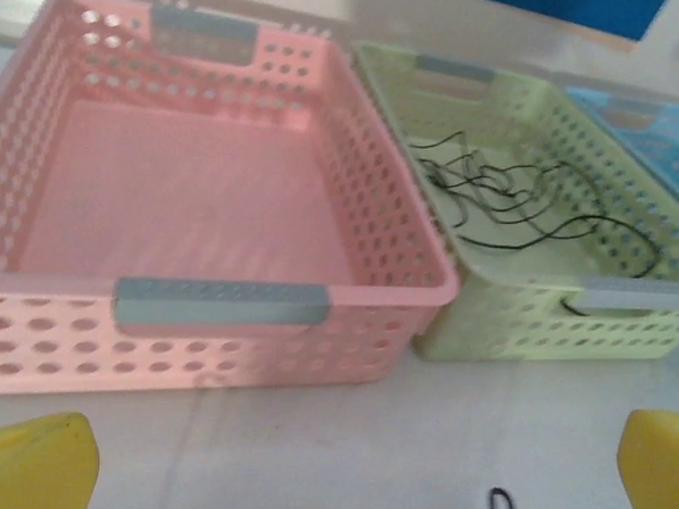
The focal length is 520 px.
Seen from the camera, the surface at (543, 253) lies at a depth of 41.8 cm.
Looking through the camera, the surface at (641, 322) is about 31.3 cm away.
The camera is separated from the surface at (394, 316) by 23.8 cm.
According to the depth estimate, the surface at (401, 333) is 25.1 cm from the camera.
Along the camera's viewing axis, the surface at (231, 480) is 22.9 cm out.
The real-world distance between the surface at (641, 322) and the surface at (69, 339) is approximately 30.9 cm.
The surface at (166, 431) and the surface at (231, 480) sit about 3.7 cm from each other.
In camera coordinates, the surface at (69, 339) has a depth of 20.7 cm.
